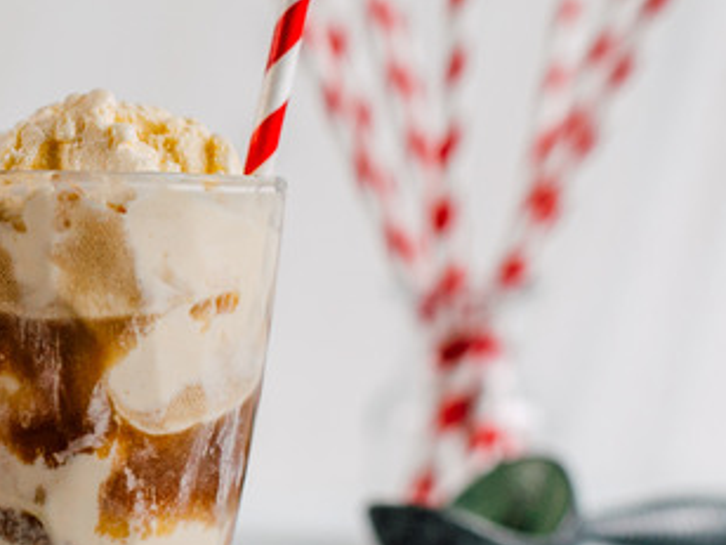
(1) What length does the vanilla ice cream scoop at (111, 140) have?
[1] 10mm [2] 28mm [3] 48mm [4] 16mm
Solution: [3] 48mm
(2) If you measured from the camera, would the vanilla ice cream scoop at (111, 140) or the dark metal spoon at (548, 534) be closer?
[1] the dark metal spoon [2] the vanilla ice cream scoop
Solution: [2] the vanilla ice cream scoop
